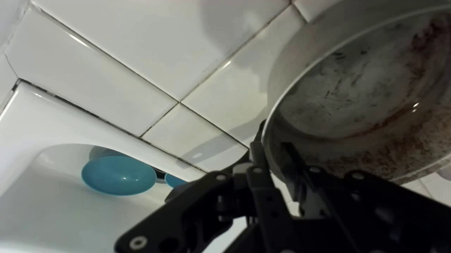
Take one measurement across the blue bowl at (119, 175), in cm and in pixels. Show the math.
Real size ≈ 14.6 cm
Edges: (81, 175), (156, 175)
Size in pixels = 156 - 81 = 75 px
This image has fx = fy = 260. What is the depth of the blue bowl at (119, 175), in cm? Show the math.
Depth = focal length * real size / size in pixels = 260 * 14.6 / 75 = 50.6 cm
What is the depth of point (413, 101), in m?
0.22
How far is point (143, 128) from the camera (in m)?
0.23
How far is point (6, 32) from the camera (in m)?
0.16
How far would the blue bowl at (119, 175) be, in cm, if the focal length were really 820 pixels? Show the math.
Depth = focal length * real size / size in pixels = 820 * 14.6 / 75 = 159.6 cm
